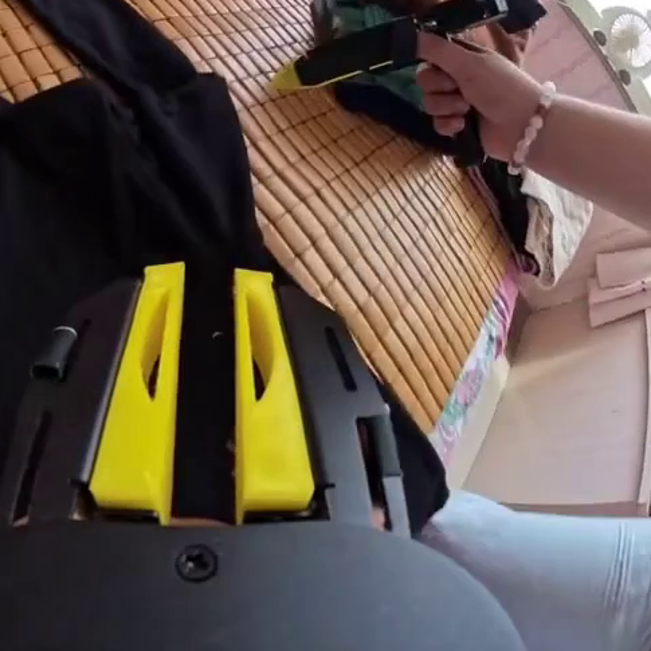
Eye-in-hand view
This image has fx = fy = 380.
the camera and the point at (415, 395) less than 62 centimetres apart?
yep
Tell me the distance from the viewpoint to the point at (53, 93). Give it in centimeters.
21.4 centimetres
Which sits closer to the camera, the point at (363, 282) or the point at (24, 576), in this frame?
the point at (24, 576)
